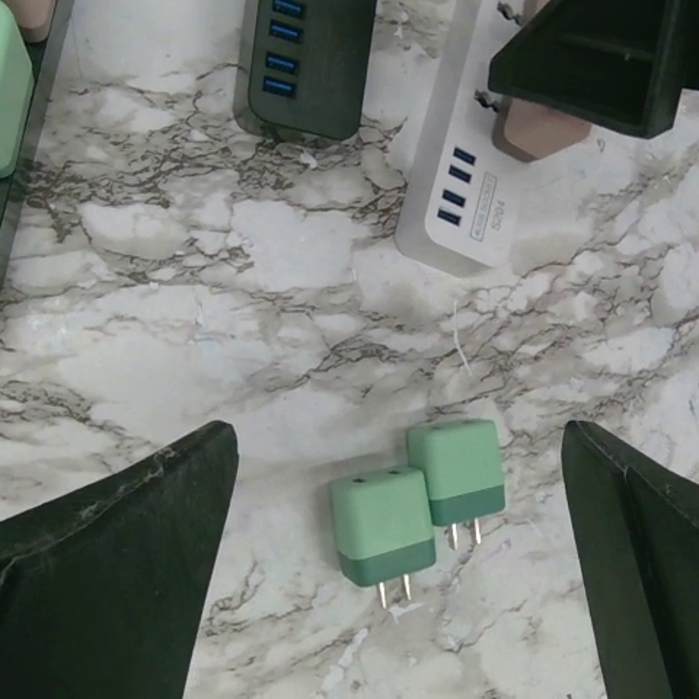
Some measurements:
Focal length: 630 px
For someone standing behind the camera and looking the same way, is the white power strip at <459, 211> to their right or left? right
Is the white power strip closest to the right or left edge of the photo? right
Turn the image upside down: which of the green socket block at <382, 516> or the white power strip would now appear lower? the white power strip
